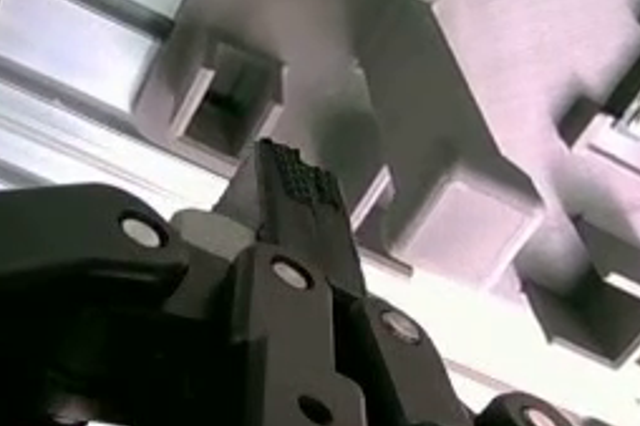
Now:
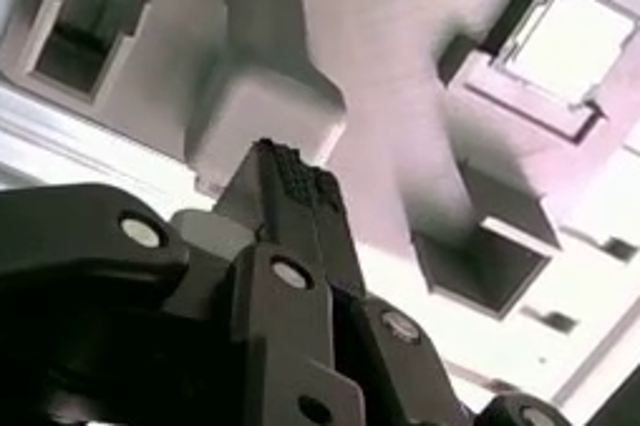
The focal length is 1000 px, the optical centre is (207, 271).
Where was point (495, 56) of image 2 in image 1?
[618, 118]
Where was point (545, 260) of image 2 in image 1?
out of view
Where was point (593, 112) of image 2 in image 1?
out of view
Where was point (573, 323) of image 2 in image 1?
out of view
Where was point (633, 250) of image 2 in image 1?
out of view
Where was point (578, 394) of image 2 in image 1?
out of view
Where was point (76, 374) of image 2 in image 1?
on the gripper
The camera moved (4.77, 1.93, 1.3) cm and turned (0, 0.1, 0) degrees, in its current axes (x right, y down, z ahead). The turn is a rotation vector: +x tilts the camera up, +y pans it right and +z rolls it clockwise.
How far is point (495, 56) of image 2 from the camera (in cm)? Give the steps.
In image 1: (618, 118)
Lens distortion: small
Corrected for the turn = (618, 118) rotated by (0, -0.1, 0) degrees = (616, 118)
Disparity in x = 616 - 495 = 121 px
Pixels from centre = 616 - 207 = 409 px
Depth = (focal length * move right - pixels from centre * move ahead) / disparity = (1000 * 4.77 - 409 * 1.3) / 121 = (4770 - 531.7) / 121 = 4238.3 / 121 = 35.0 cm
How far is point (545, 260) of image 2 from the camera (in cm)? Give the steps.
In image 1: out of view, so can't triangulate
Depth by eye ≈ 35.1 cm
